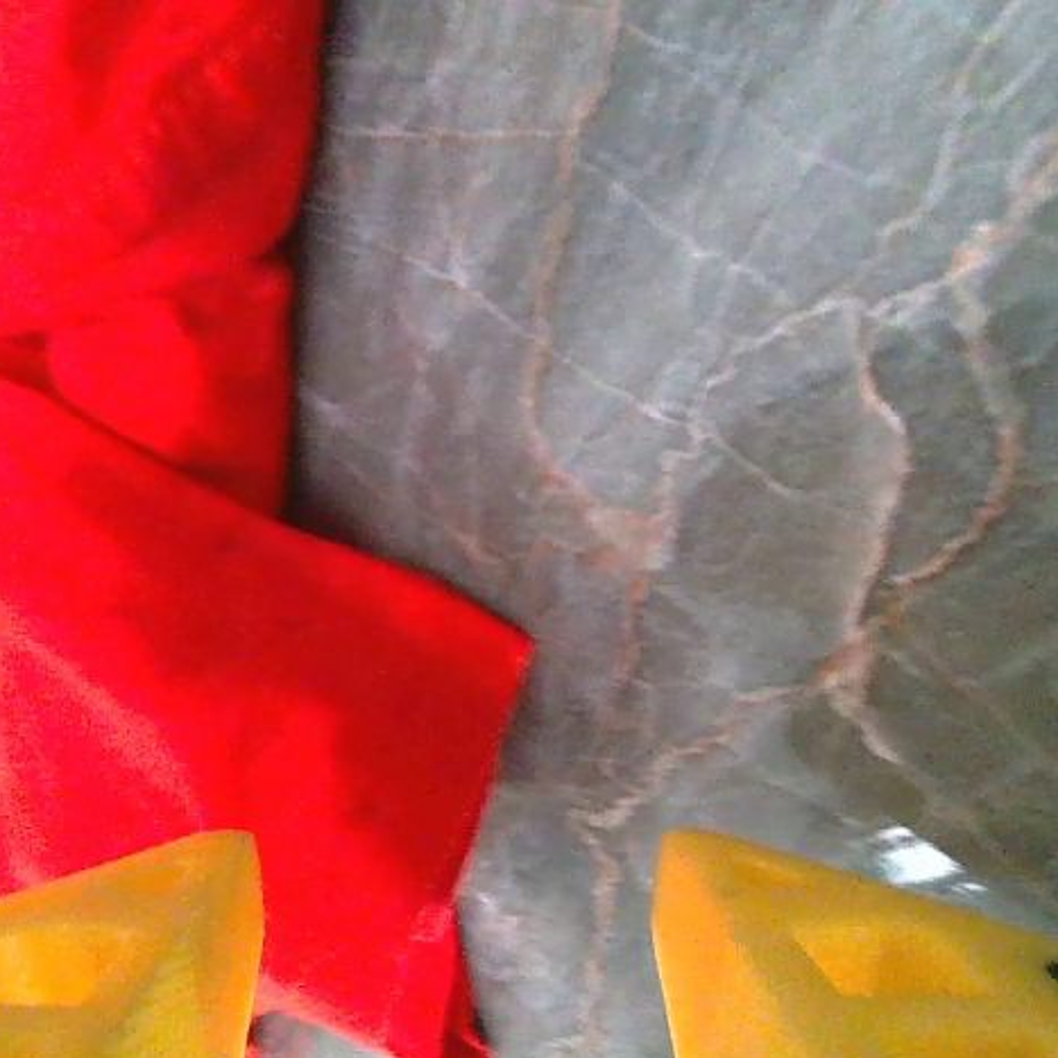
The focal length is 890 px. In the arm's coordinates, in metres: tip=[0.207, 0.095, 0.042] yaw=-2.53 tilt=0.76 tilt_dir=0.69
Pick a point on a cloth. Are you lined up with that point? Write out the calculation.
Cloth: at (3, 216)
Spot straight below the gripper: (614, 733)
Error right in the picture: about -0.067 m
Error up in the picture: about 0.059 m
Picture right, in the arm's axes = (cos(yaw), sin(yaw)) = (cos(-2.53), sin(-2.53)) = (-0.819, -0.574)
Picture up, in the arm's axes = (-sin(yaw), cos(yaw)) = (0.574, -0.819)
Move = error right * picture right + error up * picture up = -0.067 * (-0.819, -0.574) + 0.059 * (0.574, -0.819) = (0.089, -0.010) m
Target = tip + move = (0.207, 0.095) + (0.089, -0.010) = (0.296, 0.085) m
Distance to move = sqrt(0.089^2 + (-0.010)^2) = 0.090 m
Lined up (within 0.02 m)? 0.090 >= 0.02, so no
